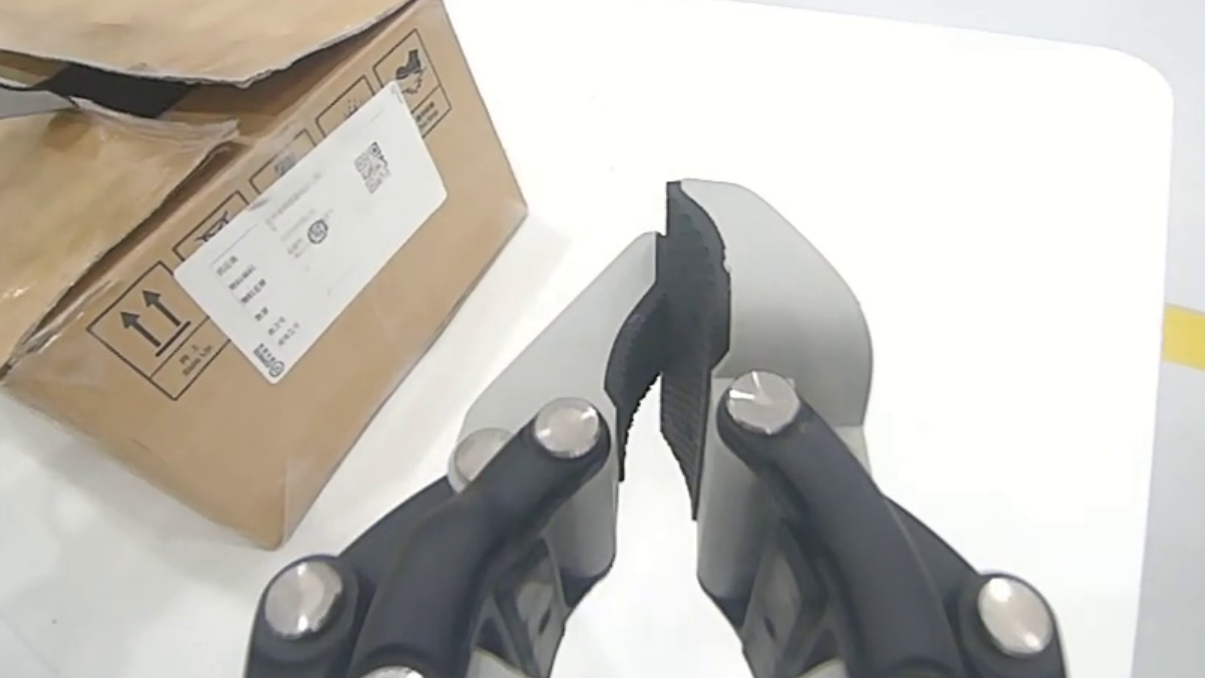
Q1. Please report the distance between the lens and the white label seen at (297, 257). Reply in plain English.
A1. The z-distance from the camera to the white label seen at (297, 257) is 31.6 centimetres.

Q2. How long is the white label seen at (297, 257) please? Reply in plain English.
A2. At full length, the white label seen at (297, 257) measures close to 12.5 centimetres.

